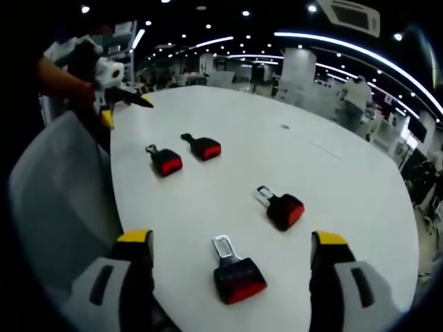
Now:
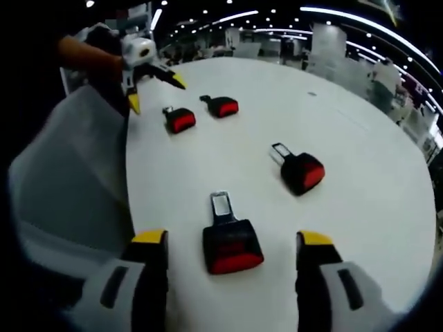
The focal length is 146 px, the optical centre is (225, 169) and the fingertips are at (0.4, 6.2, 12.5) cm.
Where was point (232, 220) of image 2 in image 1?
[235, 260]
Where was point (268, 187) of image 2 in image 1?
[258, 227]
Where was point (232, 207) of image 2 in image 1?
[232, 249]
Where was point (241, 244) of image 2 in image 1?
[249, 278]
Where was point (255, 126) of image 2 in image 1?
[237, 168]
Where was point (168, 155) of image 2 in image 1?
[161, 200]
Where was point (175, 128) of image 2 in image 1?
[163, 171]
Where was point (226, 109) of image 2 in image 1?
[210, 152]
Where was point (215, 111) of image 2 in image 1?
[199, 153]
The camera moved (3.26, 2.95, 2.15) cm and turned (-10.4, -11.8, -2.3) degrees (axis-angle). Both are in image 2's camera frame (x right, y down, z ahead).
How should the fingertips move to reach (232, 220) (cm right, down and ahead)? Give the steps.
In image 1: (235, 260)
Lens distortion: significant, but it mostly cancels in the depth
Without the rotation = (235, 260) rotated by (10.4, 11.8, 2.3) degrees = (261, 230)
Disparity in x = 261 - 232 = 29 px
Pixels from centre = 261 - 225 = 36 px
Depth = (focal length * move right - pixels from centre * move ahead) / disparity = (146 * 3.26 - 36 * 2.15) / 29 = (475.96 - 77.4) / 29 = 398.56 / 29 = 13.7 cm
Right of the camera ≈ 0.6 cm
Down from the camera ≈ 5.1 cm
From the fingertips = (right, down, depth) - fingertips = (0.6, 5.1, 13.7) - (0.4, 6.2, 12.5) = (0.2, -1.1, 1.2) cm
Would the fingertips close on that exact spot? maybe
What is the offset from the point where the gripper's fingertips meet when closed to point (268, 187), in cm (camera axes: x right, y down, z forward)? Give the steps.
In image 1: (258, 227)
Lens distortion: small
Without the rotation = (258, 227) rotated by (10.4, 11.8, 2.3) degrees = (287, 203)
Disparity in x = 287 - 268 = 19 px
Pixels from centre = 287 - 225 = 62 px
Depth = (focal length * move right - pixels from centre * move ahead) / disparity = (146 * 3.26 - 62 * 2.15) / 19 = (475.96 - 133.3) / 19 = 342.66 / 19 = 18.0 cm
Right of the camera ≈ 5.5 cm
Down from the camera ≈ 2.4 cm
From the fingertips = (right, down, depth) - fingertips = (5.5, 2.4, 18.0) - (0.4, 6.2, 12.5) = (5.1, -3.8, 5.5) cm
Would the fingertips close on that exact spot? no
